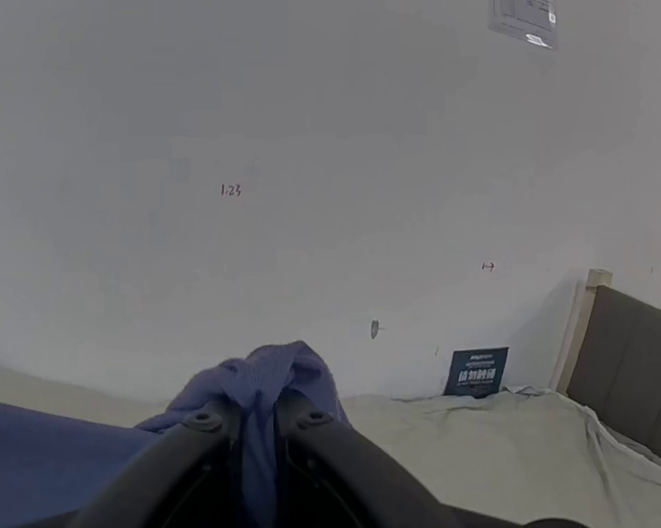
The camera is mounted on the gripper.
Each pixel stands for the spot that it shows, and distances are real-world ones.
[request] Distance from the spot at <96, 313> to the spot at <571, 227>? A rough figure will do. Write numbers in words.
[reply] One hundred twenty centimetres.
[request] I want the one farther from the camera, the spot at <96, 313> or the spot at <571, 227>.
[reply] The spot at <571, 227>.
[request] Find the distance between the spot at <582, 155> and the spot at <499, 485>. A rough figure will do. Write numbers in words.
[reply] Eighty-three centimetres.
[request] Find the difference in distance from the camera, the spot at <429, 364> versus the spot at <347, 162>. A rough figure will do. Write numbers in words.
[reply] Seventeen centimetres.
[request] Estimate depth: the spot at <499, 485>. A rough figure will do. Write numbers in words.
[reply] Sixty-three centimetres.
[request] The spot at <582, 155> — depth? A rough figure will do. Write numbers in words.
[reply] Ninety-three centimetres.
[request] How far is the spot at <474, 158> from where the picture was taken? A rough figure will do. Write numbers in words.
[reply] Eighty-six centimetres.
